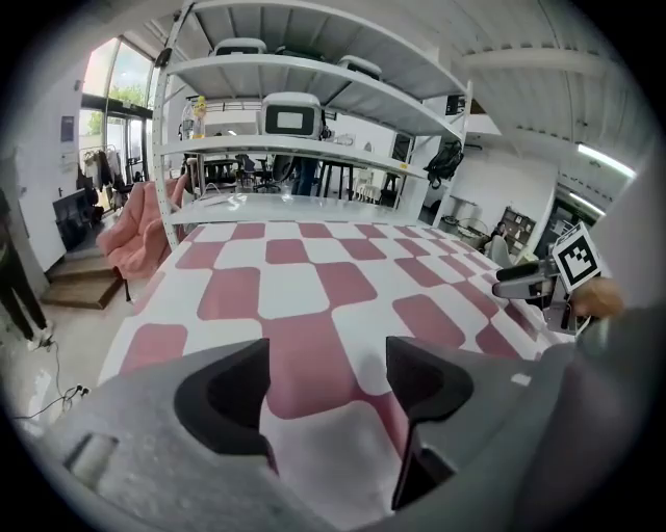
Depth-wise, of the point at (407,216) and the white shelf rack seen at (304,145), the nearer is the white shelf rack seen at (304,145).
The depth of the point at (444,218) is 153.9 inches.
Along the camera's viewing axis, the point at (308,213) is 35.3 inches out.
